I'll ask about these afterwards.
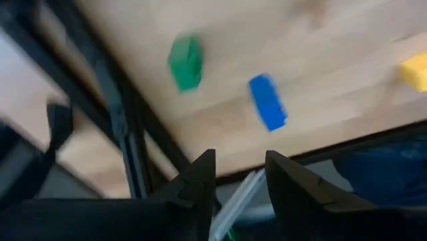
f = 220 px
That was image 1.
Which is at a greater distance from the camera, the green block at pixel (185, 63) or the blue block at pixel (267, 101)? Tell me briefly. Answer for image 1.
That's the blue block.
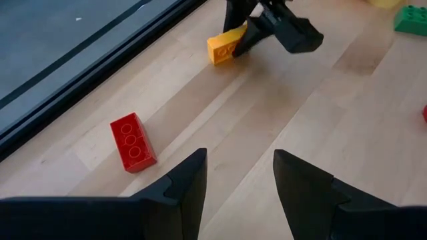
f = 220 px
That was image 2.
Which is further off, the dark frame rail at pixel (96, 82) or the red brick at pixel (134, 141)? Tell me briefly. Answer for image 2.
Probably the dark frame rail.
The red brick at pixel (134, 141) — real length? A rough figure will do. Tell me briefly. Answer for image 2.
Around 3 inches, longest side.
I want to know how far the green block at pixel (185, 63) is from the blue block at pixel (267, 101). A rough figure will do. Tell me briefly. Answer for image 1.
It comes to 4 inches.
